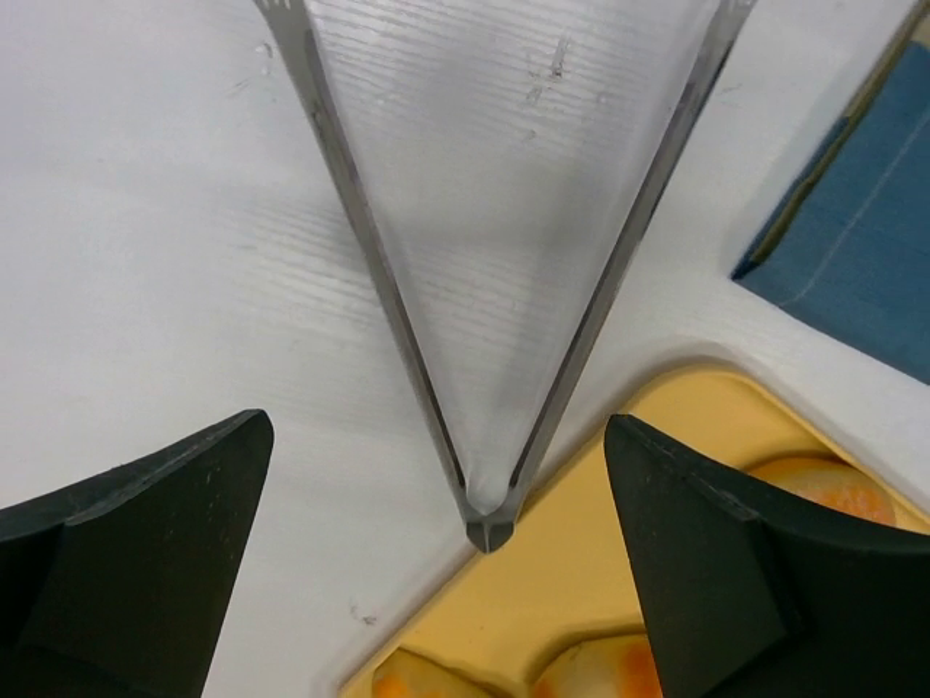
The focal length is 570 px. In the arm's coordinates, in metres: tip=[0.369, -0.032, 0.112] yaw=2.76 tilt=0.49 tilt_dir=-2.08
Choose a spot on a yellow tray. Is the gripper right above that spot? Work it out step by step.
Yellow tray: pixel (557, 588)
Where the gripper would land: (432, 320)
Gap right in the picture ≈ 0.060 m
Gap up in the picture ≈ -0.146 m
Picture right, in the arm's axes = (cos(yaw), sin(yaw)) = (cos(2.76), sin(2.76)) = (-0.928, 0.372)
Picture up, in the arm's axes = (-sin(yaw), cos(yaw)) = (-0.372, -0.928)
Move = gap right × picture right + gap up × picture up = 0.060 × (-0.928, 0.372) + (-0.146) × (-0.372, -0.928) = (-0.001, 0.158) m
New position = tip + move = (0.369, -0.032) + (-0.001, 0.158) = (0.368, 0.126) m
Length of the move = √((-0.001)² + 0.158²) = 0.158 m
Lined up (within 0.02 m)? 0.158 ≥ 0.02, so no
